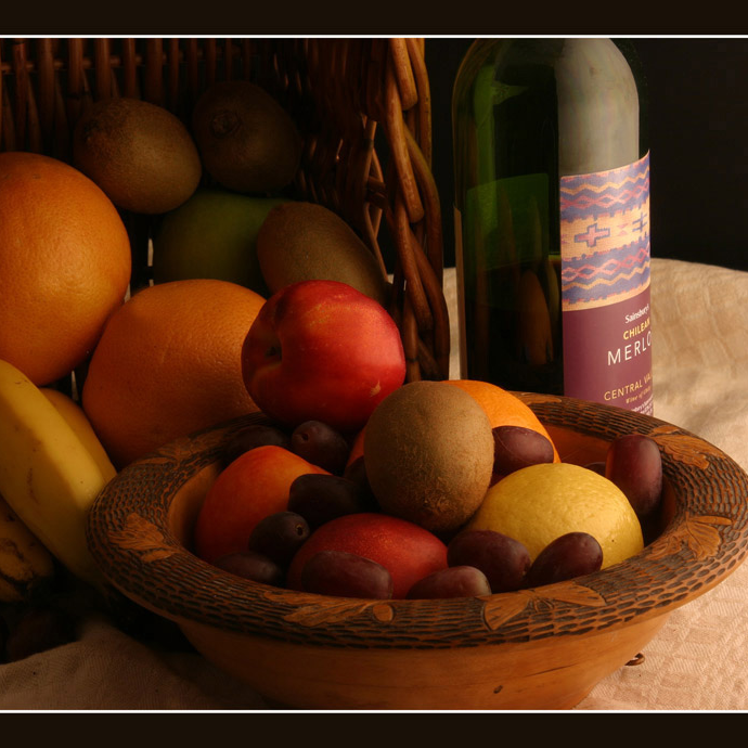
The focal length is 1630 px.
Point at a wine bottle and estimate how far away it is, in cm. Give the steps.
Position in the image: (553, 220)
Edges: (540, 41), (569, 396)
Span in pixels = √((569 - 540)² + (396 - 41)²) = 356 px
True span ≈ 14.4 cm
Distance = focal length · true span / span in pixels = 1630 · 14.4 / 356 = 65.9 cm
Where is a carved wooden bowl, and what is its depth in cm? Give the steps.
Position in the image: (430, 633)
Edges: (127, 595), (739, 563)
Span in pixels = √((739 - 127)² + (595 - 563)²) = 613 px
True span ≈ 18.4 cm
Distance = focal length · true span / span in pixels = 1630 · 18.4 / 613 = 48.9 cm
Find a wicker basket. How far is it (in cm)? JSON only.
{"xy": [12, 103], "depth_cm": 70.4}
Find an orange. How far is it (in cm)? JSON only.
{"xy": [15, 266], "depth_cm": 63.1}
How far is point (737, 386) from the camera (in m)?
0.80
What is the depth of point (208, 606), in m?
0.48
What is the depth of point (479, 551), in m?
0.50
